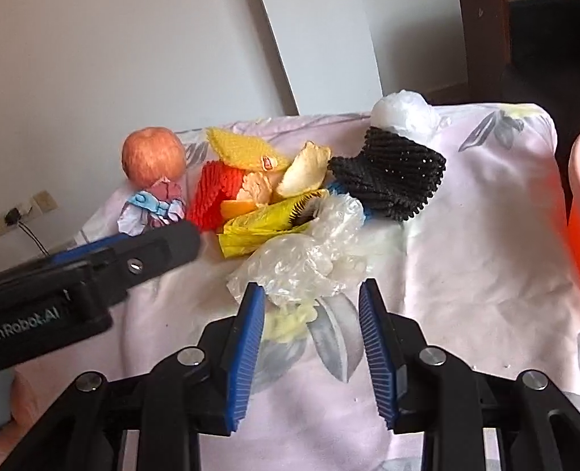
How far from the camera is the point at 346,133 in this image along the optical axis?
1.178 feet

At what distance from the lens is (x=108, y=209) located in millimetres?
406

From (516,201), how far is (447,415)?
216mm

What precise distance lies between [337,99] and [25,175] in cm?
120.9

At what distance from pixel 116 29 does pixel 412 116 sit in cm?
100.0

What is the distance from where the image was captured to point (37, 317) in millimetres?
80

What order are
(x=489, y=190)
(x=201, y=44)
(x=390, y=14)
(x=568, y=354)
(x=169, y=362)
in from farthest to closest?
(x=390, y=14), (x=201, y=44), (x=489, y=190), (x=568, y=354), (x=169, y=362)

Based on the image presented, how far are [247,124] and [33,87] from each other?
1006mm

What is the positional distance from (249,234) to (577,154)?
0.254m

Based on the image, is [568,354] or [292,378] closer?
[568,354]

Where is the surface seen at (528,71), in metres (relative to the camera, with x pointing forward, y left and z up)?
(0.632, -0.576, 0.383)

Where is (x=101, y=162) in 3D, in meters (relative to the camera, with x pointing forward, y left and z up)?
(1.116, 0.685, 0.245)

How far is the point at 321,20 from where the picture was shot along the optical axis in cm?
83.0

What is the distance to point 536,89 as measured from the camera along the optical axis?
59.0 centimetres

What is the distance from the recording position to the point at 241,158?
310 mm

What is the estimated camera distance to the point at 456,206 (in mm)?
251

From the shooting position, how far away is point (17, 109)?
35.95 inches

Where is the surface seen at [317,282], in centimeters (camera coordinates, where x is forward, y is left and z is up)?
(21.9, -1.7, -3.0)

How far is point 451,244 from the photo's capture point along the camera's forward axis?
8.98 inches

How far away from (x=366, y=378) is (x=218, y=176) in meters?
0.219

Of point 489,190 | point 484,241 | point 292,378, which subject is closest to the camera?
point 292,378

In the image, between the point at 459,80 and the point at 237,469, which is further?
the point at 459,80

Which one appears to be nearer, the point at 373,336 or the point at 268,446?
the point at 373,336
